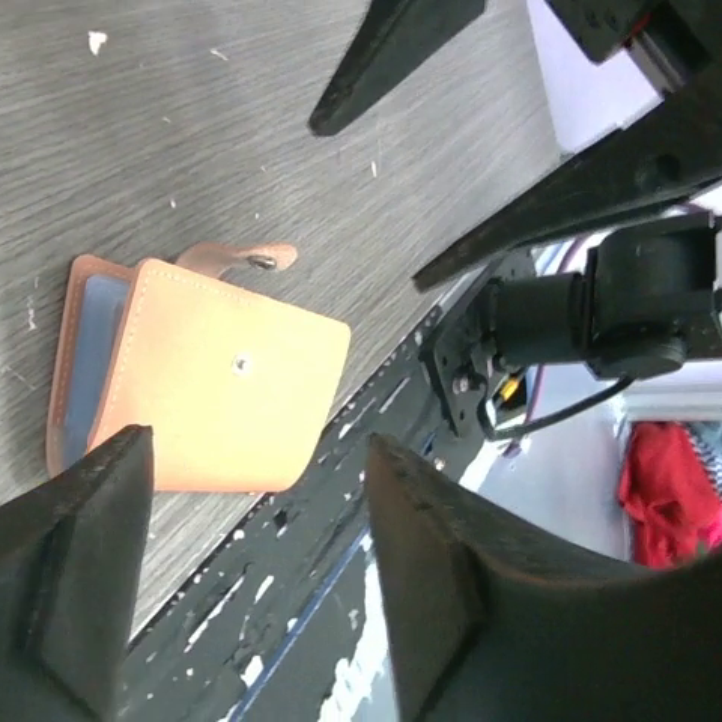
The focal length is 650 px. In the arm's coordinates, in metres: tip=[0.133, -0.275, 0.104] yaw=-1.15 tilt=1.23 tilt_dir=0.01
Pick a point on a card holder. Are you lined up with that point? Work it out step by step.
Card holder: pixel (194, 360)
Where the gripper would land if it went straight down: (47, 452)
Offset right in the picture ~ 0.028 m
Offset up in the picture ~ 0.029 m
Picture right, in the arm's axes = (cos(yaw), sin(yaw)) = (cos(-1.15), sin(-1.15)) = (0.408, -0.913)
Picture up, in the arm's axes = (-sin(yaw), cos(yaw)) = (0.913, 0.408)
Move = offset right * picture right + offset up * picture up = 0.028 * (0.408, -0.913) + 0.029 * (0.913, 0.408) = (0.038, -0.014) m
New position = tip + move = (0.133, -0.275) + (0.038, -0.014) = (0.171, -0.289) m
Length of the move = sqrt(0.038**2 + (-0.014)**2) = 0.040 m
Lined up (within 0.02 m)? 0.040 >= 0.02, so no
